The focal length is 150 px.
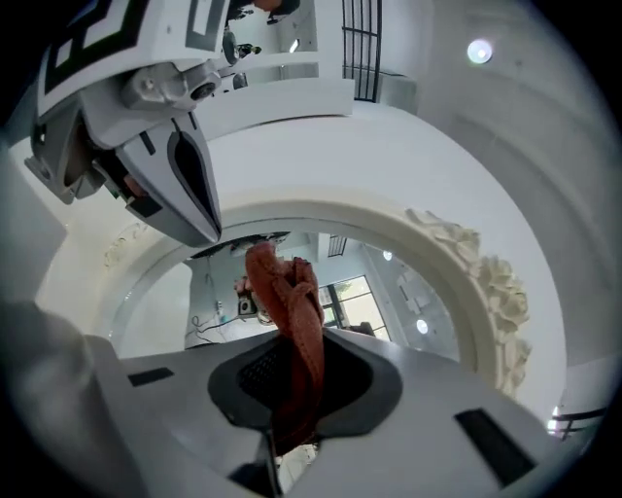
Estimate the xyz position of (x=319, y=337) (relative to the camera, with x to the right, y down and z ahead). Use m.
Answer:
(0.005, 0.055, 0.085)

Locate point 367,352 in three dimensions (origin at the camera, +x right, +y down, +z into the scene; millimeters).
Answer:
(27, 50, 61)

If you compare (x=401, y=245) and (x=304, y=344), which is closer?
(x=304, y=344)

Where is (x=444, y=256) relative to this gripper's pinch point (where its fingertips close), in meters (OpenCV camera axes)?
(0.166, -0.047, 0.034)

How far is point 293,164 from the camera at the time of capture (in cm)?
26.0

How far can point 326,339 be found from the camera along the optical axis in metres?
0.085

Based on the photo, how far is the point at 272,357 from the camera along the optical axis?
0.233 feet

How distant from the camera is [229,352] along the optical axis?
59 mm

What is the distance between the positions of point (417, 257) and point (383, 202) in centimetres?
8.6

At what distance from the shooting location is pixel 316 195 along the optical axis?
19.3 cm

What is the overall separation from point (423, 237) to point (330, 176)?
165 millimetres

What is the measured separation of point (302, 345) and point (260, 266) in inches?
2.34

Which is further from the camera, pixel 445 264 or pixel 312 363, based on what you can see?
pixel 445 264

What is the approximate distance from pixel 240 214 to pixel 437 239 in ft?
0.881

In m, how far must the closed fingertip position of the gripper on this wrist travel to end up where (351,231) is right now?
0.147

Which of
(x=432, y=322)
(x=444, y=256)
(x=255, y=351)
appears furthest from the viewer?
(x=432, y=322)

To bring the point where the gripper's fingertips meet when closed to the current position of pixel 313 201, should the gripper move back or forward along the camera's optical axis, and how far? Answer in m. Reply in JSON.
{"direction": "forward", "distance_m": 0.085}

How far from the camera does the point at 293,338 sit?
82 mm

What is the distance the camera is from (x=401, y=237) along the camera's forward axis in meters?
0.173

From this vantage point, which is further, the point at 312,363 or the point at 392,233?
the point at 392,233

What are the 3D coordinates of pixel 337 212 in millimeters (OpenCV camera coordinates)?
(35, -52, 195)

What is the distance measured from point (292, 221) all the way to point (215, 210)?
122 mm

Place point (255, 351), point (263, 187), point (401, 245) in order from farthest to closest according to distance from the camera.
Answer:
point (263, 187)
point (401, 245)
point (255, 351)

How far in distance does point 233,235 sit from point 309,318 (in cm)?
20.7

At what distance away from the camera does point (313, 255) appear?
6.391 m

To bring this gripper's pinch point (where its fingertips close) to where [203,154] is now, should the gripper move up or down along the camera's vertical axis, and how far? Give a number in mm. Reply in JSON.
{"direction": "up", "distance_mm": 136}

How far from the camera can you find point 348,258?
263.41 inches
